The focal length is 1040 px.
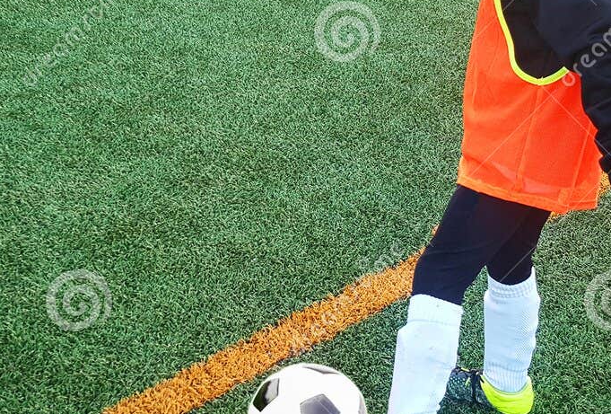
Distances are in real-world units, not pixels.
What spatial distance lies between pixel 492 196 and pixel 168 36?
2.55 metres

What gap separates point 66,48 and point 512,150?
2628 millimetres

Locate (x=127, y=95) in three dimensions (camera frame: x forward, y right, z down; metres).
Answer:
(3.92, -0.68, -0.42)

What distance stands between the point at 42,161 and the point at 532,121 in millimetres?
1929

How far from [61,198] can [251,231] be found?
0.63m

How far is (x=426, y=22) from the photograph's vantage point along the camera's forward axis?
4.71 meters

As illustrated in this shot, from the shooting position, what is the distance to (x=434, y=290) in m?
2.21

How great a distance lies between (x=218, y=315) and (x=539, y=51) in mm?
1237

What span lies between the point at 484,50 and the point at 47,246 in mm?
1532

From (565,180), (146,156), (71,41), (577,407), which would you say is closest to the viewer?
(565,180)

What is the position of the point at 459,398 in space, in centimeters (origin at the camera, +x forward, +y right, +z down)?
(268, 39, 48)

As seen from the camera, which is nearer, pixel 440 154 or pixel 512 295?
pixel 512 295

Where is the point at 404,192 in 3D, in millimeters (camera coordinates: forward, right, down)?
(3513, 325, -48)

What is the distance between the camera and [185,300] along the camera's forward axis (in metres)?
2.90

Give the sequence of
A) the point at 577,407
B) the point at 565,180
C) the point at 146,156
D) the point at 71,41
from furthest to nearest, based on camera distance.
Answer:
the point at 71,41 → the point at 146,156 → the point at 577,407 → the point at 565,180

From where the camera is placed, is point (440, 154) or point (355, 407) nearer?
point (355, 407)

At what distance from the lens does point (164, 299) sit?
2894mm

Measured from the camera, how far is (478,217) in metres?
2.19

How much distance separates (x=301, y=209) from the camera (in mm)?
3362

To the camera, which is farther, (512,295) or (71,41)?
(71,41)

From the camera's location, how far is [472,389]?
267cm

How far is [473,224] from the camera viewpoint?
86.3 inches

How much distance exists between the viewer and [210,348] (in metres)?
2.74
